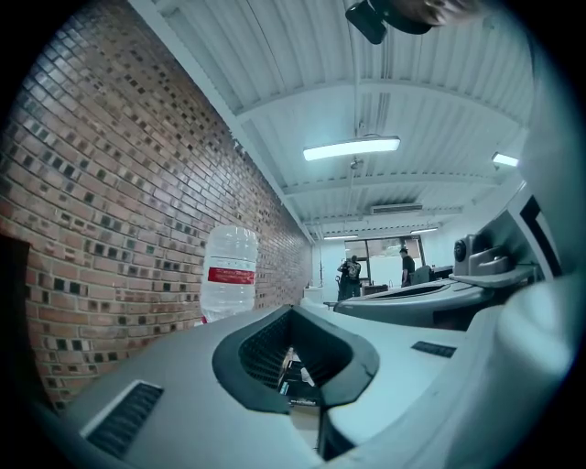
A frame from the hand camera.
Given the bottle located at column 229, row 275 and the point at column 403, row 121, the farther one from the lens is the point at column 403, row 121.
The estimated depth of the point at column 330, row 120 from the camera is 4.7 ft.
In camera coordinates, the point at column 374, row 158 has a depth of 6.3 ft.
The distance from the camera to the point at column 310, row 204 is 11.1 ft.
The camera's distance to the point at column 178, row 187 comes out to 2.2 ft.
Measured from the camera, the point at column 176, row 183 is 2.2 ft away.
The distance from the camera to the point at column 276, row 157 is 6.7 ft.
